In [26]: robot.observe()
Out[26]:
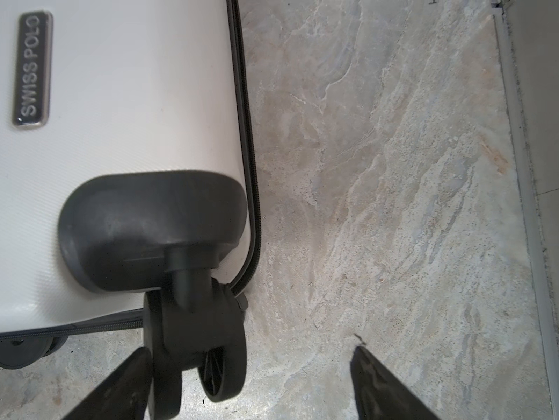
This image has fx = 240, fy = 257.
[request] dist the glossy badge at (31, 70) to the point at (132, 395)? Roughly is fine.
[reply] roughly 143 mm
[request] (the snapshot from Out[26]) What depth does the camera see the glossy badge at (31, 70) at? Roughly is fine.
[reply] roughly 101 mm
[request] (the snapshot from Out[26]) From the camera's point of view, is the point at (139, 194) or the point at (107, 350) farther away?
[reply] the point at (107, 350)
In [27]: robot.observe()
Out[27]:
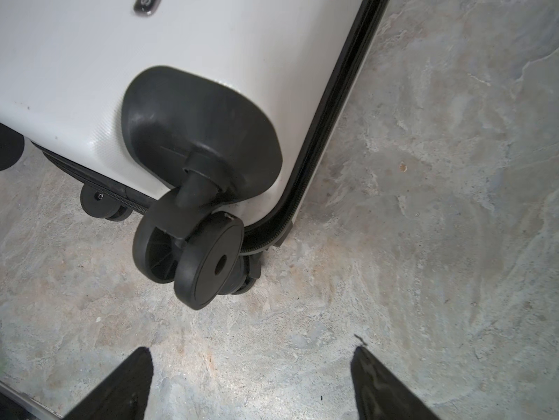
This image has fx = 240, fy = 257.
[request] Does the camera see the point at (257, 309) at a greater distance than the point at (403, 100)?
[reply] no
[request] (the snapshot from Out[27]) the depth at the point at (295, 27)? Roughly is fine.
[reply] roughly 119 mm
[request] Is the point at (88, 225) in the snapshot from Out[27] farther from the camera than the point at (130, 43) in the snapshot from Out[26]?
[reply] yes
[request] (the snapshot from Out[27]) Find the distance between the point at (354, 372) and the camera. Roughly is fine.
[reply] roughly 90 mm
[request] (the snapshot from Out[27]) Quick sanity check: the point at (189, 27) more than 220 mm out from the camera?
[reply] no
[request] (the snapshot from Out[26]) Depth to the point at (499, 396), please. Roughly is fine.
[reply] roughly 287 mm
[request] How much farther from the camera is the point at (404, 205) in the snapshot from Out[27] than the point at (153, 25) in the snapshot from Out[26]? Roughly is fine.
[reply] 177 mm
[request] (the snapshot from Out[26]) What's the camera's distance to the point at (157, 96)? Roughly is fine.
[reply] roughly 107 mm
